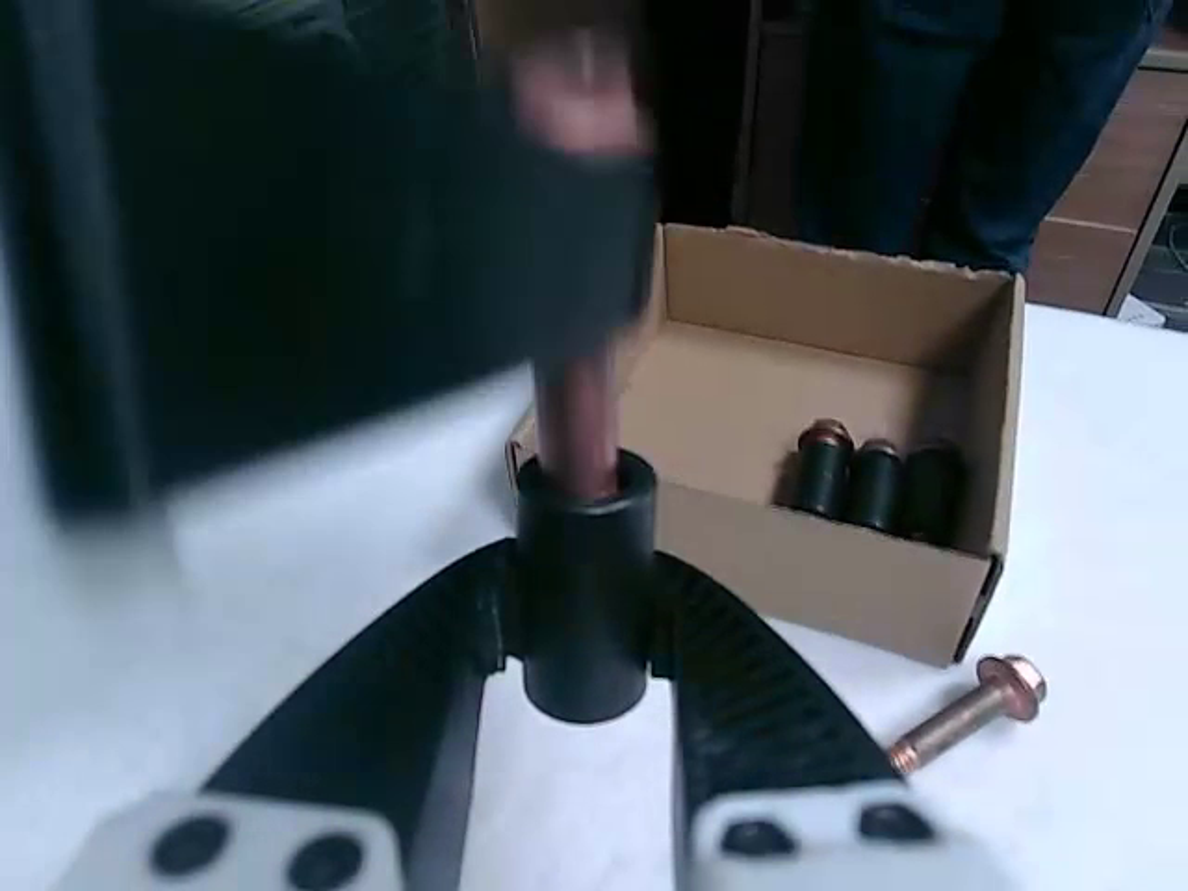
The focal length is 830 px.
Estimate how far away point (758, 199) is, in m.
1.21
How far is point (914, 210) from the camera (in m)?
0.95
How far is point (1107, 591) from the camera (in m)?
0.28
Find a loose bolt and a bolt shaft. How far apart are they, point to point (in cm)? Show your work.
Loose bolt: at (968, 713), depth ≈ 24.2 cm
Bolt shaft: at (578, 420), depth ≈ 11.0 cm
Difference across the image ≈ 13.4 cm
Depth difference = 24.2 - 11.0 = 13.2 cm
Distance = √(difference across the image² + depth difference²) = √(13.4² + 13.2²) = 18.8 cm
